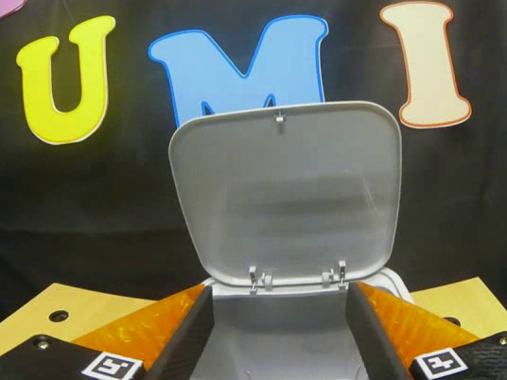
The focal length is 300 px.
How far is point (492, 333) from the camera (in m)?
0.361
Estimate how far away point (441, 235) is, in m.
0.567
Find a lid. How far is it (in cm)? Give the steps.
Position in the image: (285, 169)
Endpoints: (181, 204), (399, 186)
Size in pixels = sqrt((399 - 181)^2 + (204 - 186)^2) = 219 px
Real size: about 19.4 cm
Depth = focal length * real size / size in pixels = 300 * 19.4 / 219 = 26.6 cm
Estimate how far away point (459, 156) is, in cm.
53.4
